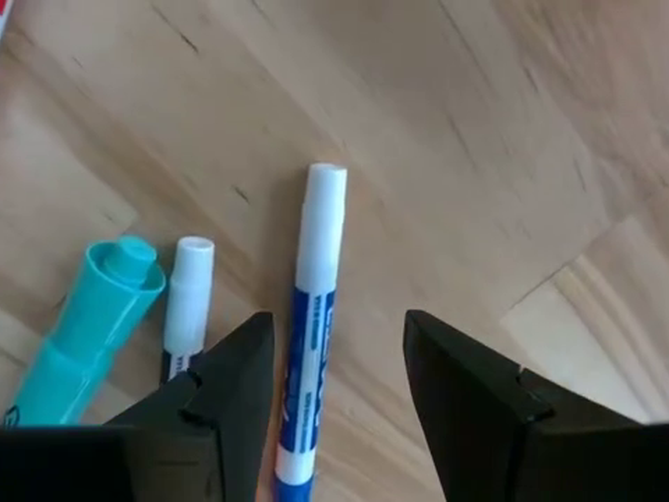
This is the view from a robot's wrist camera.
[request] More than 20 centimetres between the camera and the point at (459, 257)?
[reply] no
[request] 21 centimetres: is the teal marker seen at (75, 342) farther than that from the camera?
[reply] no
[request] In this picture, how far from the camera is the blue-and-white marker seen at (311, 335)? Roughly is fine.
[reply] 11 centimetres
